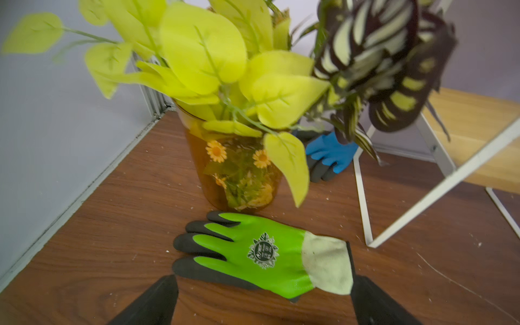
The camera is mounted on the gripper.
In the photo, the amber vase at (233, 174) is found to the left of the gripper.
To be in line with the green glove at (253, 253), the fingertips should slide 0.009 m left.
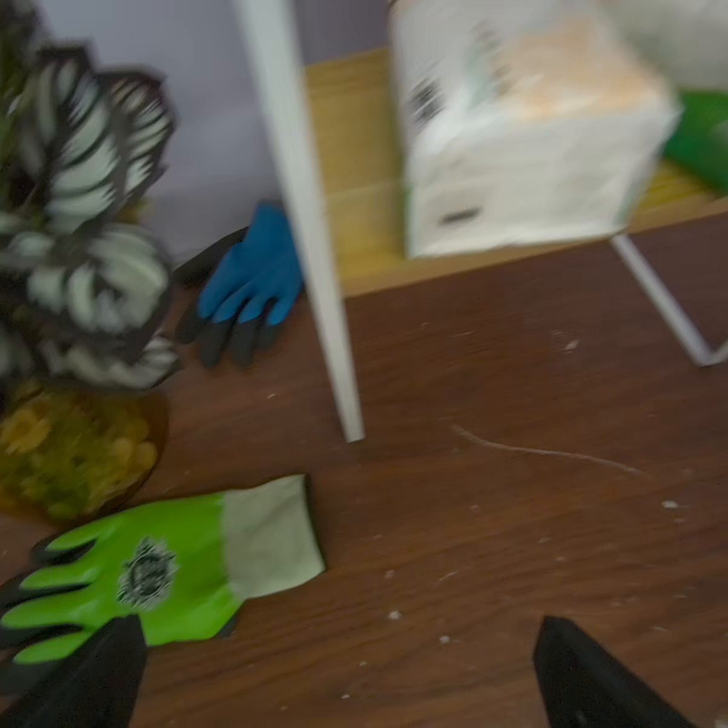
In the photo, the green glove at (157, 568) is found to the left of the gripper.
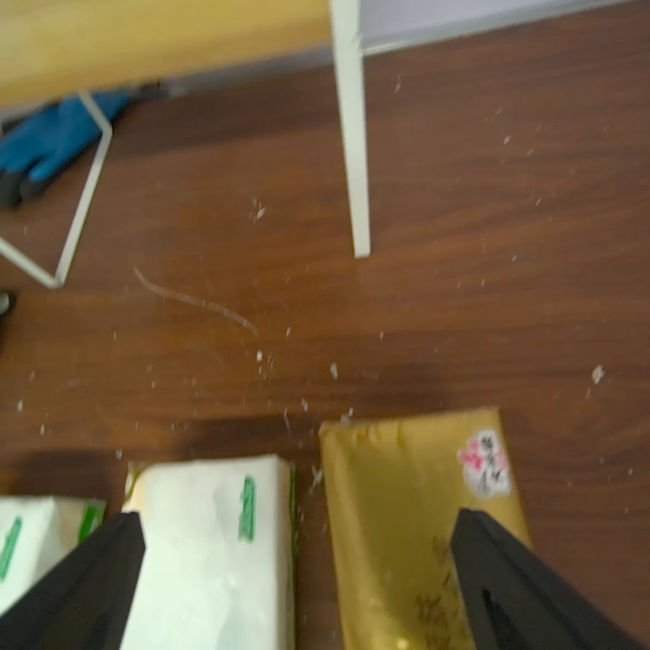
In the photo, the white box at (213, 535) is found to the left of the gripper.
